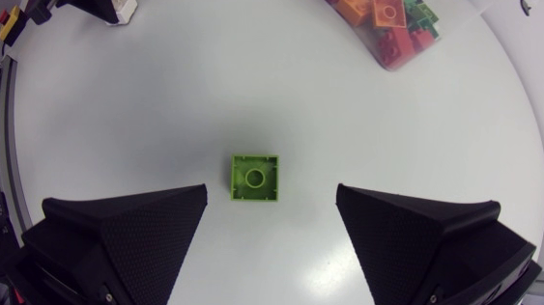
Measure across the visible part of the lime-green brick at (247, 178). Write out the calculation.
Real size ~ 3.3 cm
Endpoints: (230, 178), (277, 178)
Apparent size = 277 - 230 = 47 px
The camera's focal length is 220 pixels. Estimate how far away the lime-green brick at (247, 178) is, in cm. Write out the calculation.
Depth = focal length * real size / apparent size = 220 * 3.3 / 47 = 15.4 cm
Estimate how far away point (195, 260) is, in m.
0.146
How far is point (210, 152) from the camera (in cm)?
16.6
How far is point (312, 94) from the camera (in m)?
0.184
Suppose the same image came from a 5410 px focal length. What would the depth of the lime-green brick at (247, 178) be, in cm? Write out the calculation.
Depth = focal length * real size / apparent size = 5410 * 3.3 / 47 = 379.9 cm
